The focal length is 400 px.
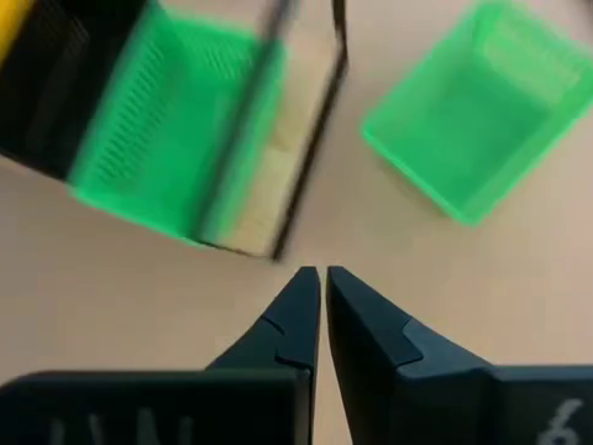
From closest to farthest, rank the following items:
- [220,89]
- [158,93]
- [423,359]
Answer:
[423,359], [158,93], [220,89]

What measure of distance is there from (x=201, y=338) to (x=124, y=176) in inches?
6.34

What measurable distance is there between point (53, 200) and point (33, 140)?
3.75 inches

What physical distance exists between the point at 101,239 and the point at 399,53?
1.157 ft

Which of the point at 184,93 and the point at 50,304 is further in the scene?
the point at 50,304

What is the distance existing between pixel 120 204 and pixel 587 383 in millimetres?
306

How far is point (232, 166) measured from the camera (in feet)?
0.85

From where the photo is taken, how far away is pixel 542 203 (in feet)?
1.14

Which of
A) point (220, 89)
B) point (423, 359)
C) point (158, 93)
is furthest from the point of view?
point (220, 89)

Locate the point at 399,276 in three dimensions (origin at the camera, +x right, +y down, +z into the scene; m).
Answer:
(0.090, 0.047, 0.353)

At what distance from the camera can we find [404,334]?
0.226ft

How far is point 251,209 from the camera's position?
32.3 cm

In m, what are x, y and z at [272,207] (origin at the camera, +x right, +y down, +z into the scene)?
(-0.020, -0.013, 0.327)

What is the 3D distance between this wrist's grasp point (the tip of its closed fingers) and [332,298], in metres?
0.02

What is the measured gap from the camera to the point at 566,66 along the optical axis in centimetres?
31.4

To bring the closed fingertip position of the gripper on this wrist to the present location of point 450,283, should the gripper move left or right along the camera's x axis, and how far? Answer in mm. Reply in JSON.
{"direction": "right", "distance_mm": 123}

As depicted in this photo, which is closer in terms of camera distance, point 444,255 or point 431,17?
point 444,255

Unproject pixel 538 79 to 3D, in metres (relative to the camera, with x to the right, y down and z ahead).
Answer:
(0.203, -0.120, 0.336)

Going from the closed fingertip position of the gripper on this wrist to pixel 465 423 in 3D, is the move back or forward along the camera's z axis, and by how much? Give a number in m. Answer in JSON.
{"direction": "back", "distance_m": 0.067}

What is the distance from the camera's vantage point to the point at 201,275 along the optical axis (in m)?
0.38

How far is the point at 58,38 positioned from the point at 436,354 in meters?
0.40

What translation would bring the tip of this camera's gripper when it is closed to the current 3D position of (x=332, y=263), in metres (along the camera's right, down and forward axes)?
(0.023, 0.020, 0.255)

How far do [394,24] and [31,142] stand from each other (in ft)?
1.19

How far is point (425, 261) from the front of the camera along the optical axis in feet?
1.16

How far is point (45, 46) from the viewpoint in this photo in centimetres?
33.4

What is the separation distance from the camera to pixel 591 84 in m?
0.31
